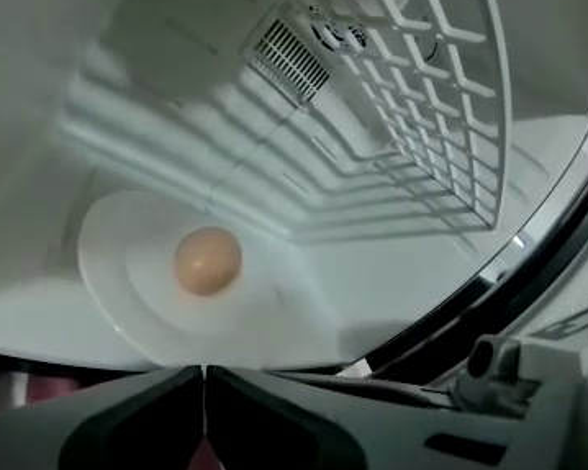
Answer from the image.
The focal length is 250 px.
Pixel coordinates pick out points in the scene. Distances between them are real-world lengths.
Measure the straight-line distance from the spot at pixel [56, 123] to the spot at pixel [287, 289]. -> 10.6 inches.
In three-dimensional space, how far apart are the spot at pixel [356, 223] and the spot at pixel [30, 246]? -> 13.2 inches.
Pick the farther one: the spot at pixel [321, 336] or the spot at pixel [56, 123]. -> The spot at pixel [321, 336].
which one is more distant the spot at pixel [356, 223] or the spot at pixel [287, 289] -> The spot at pixel [356, 223].
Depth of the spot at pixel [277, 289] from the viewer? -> 9.4 inches.
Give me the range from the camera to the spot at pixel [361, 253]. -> 12.8 inches.
